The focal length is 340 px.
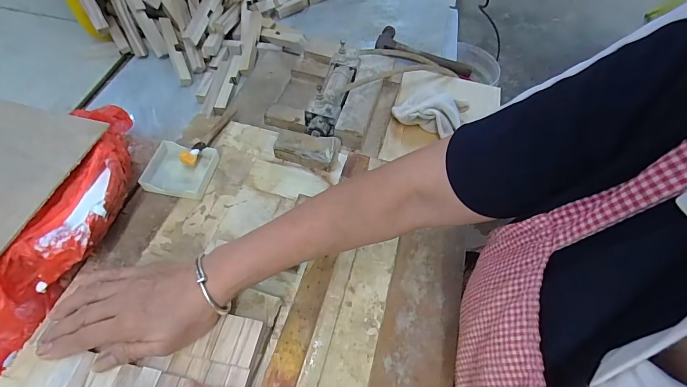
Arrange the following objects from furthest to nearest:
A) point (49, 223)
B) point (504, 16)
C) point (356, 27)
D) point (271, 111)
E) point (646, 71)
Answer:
point (504, 16), point (356, 27), point (271, 111), point (49, 223), point (646, 71)

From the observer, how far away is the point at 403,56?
1.904ft

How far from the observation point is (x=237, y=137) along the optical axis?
0.487m

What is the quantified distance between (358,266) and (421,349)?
111mm

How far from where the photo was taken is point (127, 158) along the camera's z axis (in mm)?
403

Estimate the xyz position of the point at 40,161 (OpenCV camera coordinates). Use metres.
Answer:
(-0.321, -0.034, 0.364)

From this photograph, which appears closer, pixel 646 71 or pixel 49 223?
pixel 646 71

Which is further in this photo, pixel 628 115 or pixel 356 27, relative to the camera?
pixel 356 27

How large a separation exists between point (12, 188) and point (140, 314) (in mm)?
209

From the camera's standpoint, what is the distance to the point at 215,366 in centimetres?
30.1

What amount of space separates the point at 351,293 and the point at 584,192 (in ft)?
0.793

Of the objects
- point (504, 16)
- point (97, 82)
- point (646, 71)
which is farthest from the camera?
point (504, 16)

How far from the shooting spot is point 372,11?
2.485 feet

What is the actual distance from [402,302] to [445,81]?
1.309 feet

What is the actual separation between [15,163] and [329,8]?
0.619 metres

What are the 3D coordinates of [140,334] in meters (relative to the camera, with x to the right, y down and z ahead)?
(-0.165, 0.114, 0.279)

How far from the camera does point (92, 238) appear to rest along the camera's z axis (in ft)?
1.161

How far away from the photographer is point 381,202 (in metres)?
0.304

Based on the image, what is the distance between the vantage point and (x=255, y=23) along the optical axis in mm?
660

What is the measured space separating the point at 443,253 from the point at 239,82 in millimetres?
447

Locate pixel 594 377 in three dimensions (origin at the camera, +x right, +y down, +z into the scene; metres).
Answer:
(0.126, 0.092, 0.172)

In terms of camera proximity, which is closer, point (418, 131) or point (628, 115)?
point (628, 115)

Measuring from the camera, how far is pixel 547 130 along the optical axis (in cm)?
23.1
